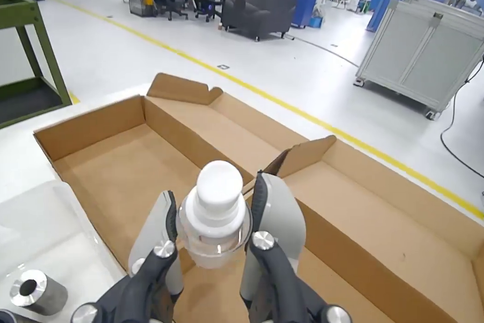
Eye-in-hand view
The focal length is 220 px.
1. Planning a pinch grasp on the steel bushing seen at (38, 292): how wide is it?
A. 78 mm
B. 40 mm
B.
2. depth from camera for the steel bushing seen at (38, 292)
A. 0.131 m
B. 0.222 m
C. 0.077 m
B.
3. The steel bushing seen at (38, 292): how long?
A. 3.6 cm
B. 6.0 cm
B.
